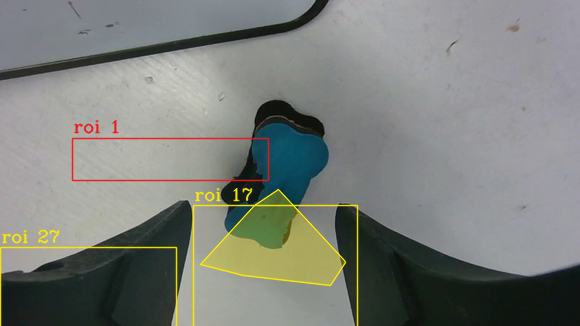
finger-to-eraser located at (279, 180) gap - 0.7 in.
